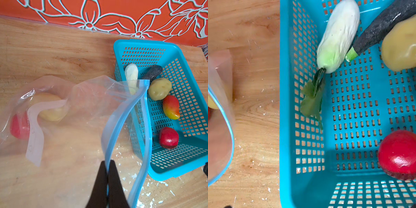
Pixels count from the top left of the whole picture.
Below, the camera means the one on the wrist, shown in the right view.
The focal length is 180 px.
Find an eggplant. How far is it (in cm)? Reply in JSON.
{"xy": [391, 19], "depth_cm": 29.0}
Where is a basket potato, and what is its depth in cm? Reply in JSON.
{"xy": [413, 40], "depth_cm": 25.2}
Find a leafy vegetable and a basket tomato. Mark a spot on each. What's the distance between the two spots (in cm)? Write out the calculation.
Leafy vegetable: pixel (338, 35), depth: about 29.0 cm
Basket tomato: pixel (403, 155), depth: about 21.9 cm
Difference in the image plane: about 17.9 cm
Depth difference = 29.0 - 21.9 = 7.1 cm
Total distance = sqrt(difference in the image plane^2 + depth difference^2) = sqrt(17.9^2 + 7.1^2) = 19.3 cm
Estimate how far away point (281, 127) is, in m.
0.22
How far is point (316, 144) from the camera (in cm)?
26.7
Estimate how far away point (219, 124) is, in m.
0.37
